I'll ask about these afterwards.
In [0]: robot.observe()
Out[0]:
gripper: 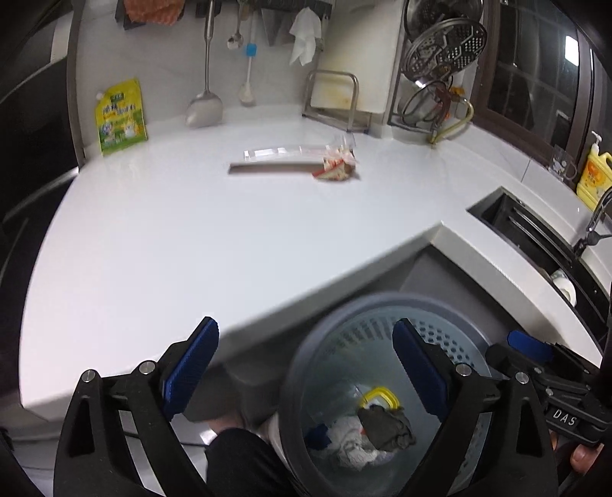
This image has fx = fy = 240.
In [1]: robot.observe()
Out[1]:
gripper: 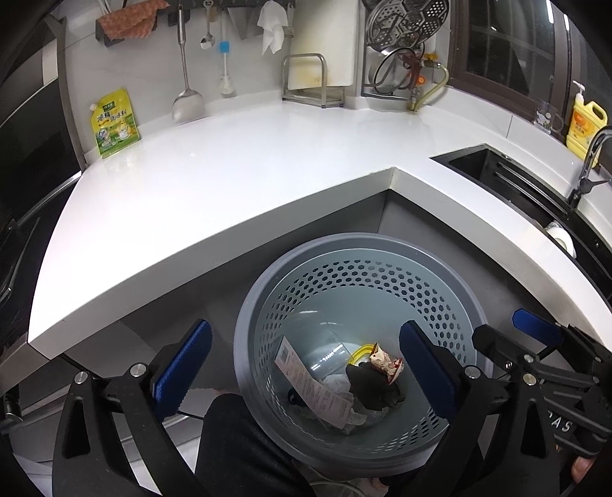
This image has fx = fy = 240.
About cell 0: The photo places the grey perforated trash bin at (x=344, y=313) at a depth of 23.2 cm.
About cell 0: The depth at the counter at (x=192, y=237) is 19.3 cm.
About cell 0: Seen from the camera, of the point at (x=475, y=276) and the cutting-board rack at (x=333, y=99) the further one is the cutting-board rack at (x=333, y=99).
